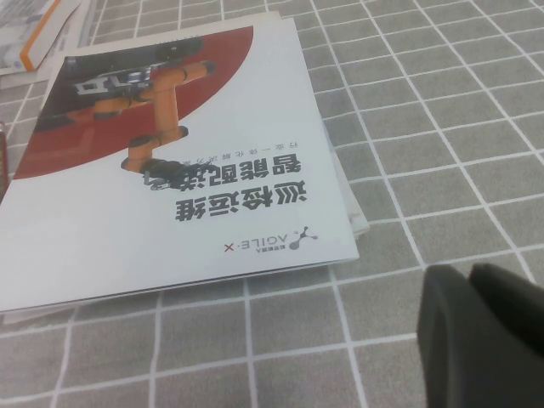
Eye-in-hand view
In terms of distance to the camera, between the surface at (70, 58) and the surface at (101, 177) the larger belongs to the surface at (70, 58).
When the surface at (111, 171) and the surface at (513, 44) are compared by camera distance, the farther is the surface at (513, 44).
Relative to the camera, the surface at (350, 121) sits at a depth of 382 mm.
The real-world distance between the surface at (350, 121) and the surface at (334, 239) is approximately 141 mm.
